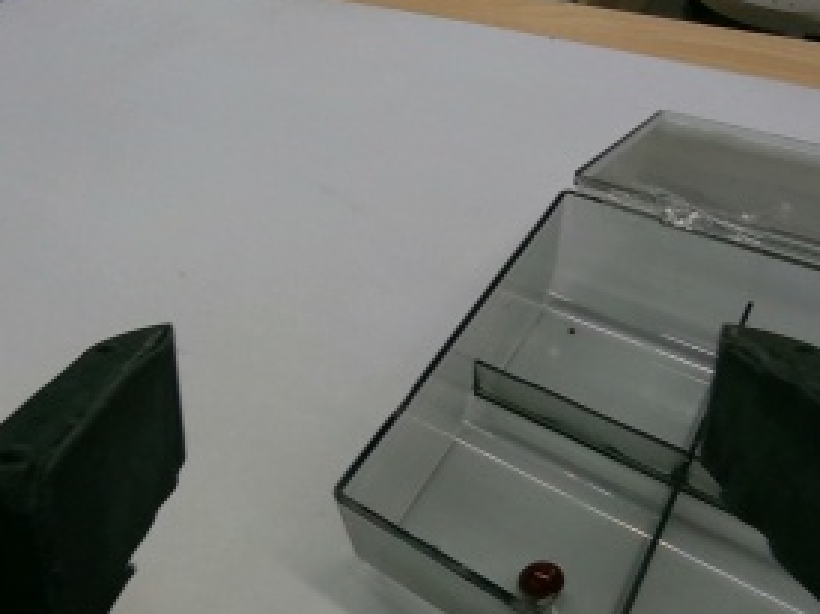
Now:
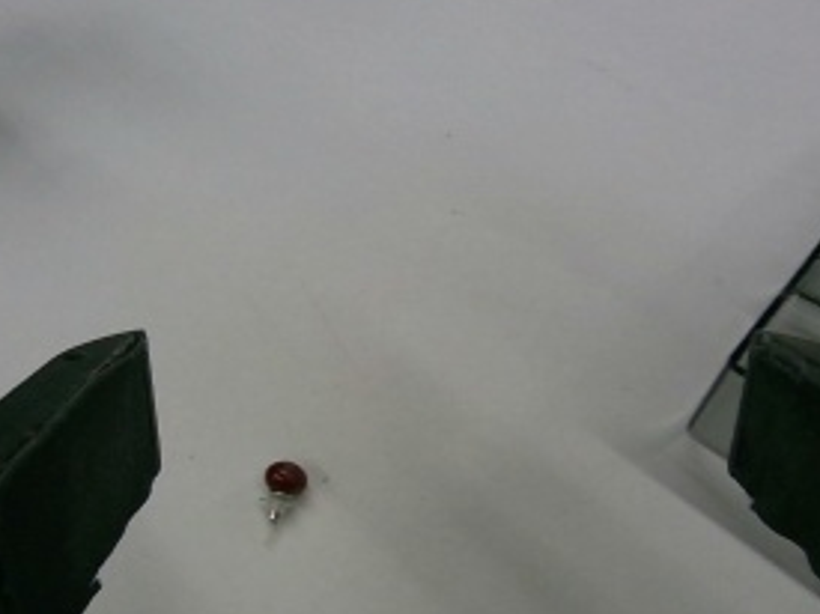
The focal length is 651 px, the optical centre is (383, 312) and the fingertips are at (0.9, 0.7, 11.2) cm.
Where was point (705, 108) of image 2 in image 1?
[416, 220]
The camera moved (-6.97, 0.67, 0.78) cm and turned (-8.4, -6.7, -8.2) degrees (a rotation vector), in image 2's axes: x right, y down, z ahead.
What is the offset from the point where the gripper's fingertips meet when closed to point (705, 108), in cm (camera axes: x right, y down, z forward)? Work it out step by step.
Match in image 1: (416, 220)
Lens distortion: small
Corrected for the turn = (416, 220) rotated by (8.4, 6.7, 8.2) degrees = (516, 130)
Disparity in x = 516 - 705 = -189 px
Pixels from centre = 516 - 383 = 133 px
Depth = (focal length * move right - pixels from centre * move ahead) / disparity = (651 * (-6.97) - 133 * 0.78) / (-189) = (-4537.47 - 103.74) / (-189) = -4641.21 / (-189) = 24.6 cm
Right of the camera ~ 12.3 cm
Down from the camera ~ -7.8 cm
Offset = (right, down, depth) - fingertips = (12.3, -7.8, 24.6) - (0.9, 0.7, 11.2) = (11.4, -8.5, 13.4) cm
Would closing now pinch that exact spot? no
